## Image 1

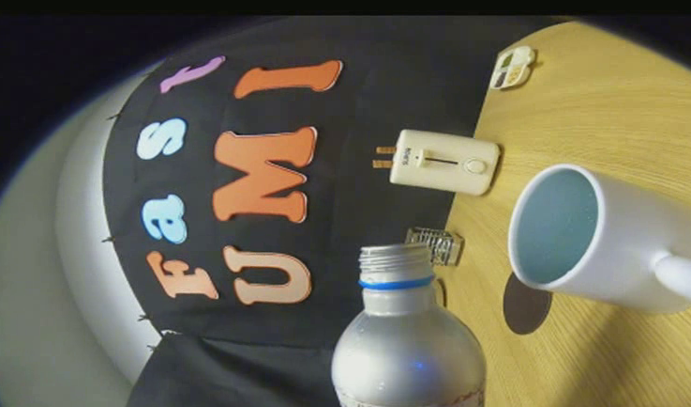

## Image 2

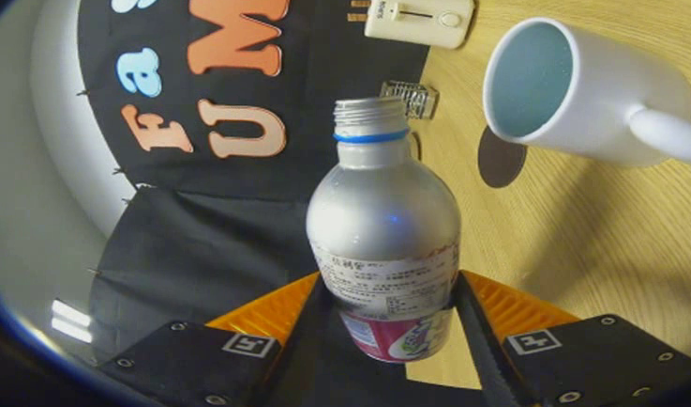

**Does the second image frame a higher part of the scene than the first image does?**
No.

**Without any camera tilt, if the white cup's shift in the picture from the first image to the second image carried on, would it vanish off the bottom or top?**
Top.

